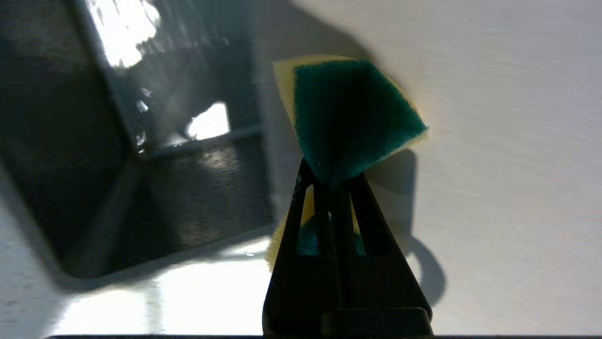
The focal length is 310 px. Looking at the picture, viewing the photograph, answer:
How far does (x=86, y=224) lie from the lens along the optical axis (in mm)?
217

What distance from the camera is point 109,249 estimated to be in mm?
210

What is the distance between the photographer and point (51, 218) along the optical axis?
0.188 m

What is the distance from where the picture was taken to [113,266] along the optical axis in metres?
0.197

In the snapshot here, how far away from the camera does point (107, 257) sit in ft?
0.666
